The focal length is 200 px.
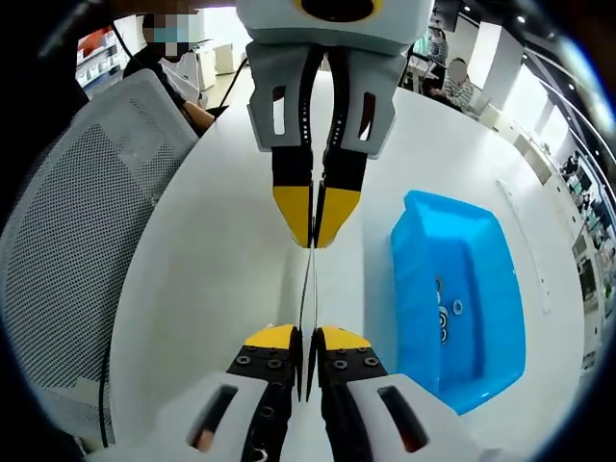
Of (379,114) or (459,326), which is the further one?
(459,326)

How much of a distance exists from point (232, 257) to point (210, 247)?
0.024 m

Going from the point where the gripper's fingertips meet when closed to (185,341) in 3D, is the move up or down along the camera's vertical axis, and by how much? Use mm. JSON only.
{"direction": "down", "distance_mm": 19}

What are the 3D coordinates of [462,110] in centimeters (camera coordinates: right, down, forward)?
(157.1, -128.4, 133.4)

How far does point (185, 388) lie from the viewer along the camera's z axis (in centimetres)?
9.8

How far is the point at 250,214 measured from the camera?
7.25 inches

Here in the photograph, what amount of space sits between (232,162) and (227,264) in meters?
0.133

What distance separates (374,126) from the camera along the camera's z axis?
0.092 meters

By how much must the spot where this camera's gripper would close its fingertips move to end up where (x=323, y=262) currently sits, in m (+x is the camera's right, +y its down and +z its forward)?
(0.008, -0.040, 0.039)

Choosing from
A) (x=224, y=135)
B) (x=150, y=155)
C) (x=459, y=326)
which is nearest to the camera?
(x=459, y=326)

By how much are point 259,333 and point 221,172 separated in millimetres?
187

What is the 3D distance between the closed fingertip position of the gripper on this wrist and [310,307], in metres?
0.020

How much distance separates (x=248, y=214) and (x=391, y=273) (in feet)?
0.457

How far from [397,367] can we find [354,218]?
138 mm

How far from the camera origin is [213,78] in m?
2.317

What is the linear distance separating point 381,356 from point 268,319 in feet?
0.295

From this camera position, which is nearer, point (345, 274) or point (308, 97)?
point (308, 97)

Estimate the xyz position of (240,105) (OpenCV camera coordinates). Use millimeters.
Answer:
(-134, -252, 319)

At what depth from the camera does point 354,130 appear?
94 mm

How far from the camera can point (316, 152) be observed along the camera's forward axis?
0.792ft

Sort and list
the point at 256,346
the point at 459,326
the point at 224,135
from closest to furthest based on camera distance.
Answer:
1. the point at 256,346
2. the point at 459,326
3. the point at 224,135

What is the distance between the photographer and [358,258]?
169mm

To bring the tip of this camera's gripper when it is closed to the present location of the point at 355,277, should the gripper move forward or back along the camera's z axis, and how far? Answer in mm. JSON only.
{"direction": "forward", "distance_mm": 34}

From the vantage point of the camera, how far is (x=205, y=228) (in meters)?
0.172

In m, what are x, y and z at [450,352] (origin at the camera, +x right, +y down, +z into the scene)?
(0.123, 0.102, 0.122)

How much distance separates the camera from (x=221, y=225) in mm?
175
